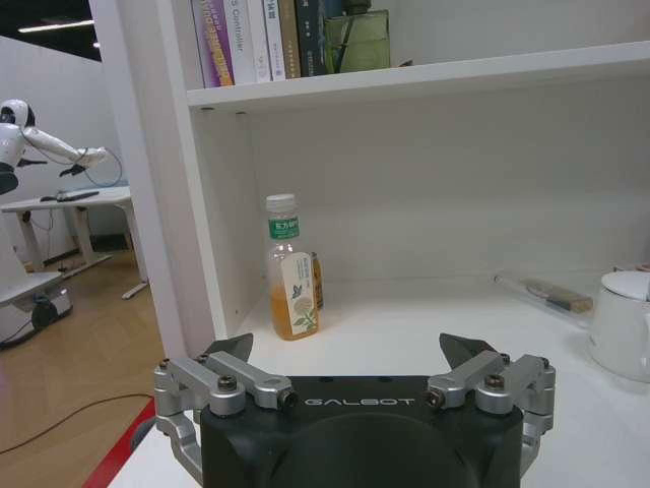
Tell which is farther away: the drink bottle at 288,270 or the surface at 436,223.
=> The surface at 436,223
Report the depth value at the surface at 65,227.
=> 4129 millimeters
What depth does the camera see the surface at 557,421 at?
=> 372 millimeters
